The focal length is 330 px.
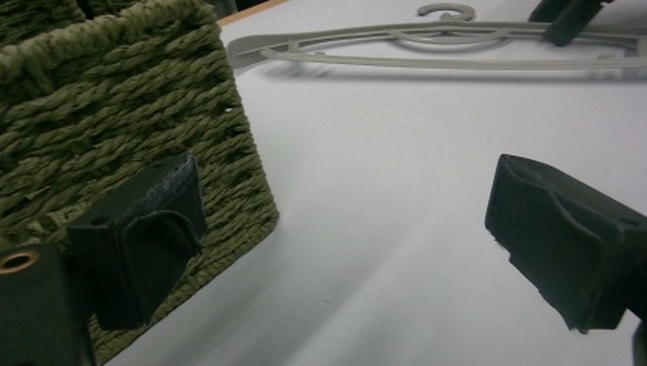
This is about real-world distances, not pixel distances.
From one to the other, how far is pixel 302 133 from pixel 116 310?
0.20 metres

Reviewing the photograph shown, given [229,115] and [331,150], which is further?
[331,150]

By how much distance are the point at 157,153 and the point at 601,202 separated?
0.13 m

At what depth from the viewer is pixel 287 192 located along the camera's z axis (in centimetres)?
20.5

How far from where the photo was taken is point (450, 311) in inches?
5.58

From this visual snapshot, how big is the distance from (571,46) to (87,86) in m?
0.38

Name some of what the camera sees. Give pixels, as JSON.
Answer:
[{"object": "hanger", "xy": [458, 35]}]

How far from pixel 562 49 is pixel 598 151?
0.16 m

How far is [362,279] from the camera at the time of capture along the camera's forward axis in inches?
6.19

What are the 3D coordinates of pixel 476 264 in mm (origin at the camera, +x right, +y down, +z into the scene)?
(73, 39, 156)

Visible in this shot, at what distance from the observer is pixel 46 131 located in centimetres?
9.4

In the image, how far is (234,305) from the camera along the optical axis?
0.15m

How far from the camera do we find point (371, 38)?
36.7 centimetres

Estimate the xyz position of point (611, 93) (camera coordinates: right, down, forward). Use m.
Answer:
(0.215, -0.067, 0.246)

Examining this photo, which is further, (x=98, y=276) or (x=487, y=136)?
(x=487, y=136)

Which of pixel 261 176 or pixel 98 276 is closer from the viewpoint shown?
pixel 98 276

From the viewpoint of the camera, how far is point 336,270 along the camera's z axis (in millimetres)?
162

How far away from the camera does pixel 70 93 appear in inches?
3.71
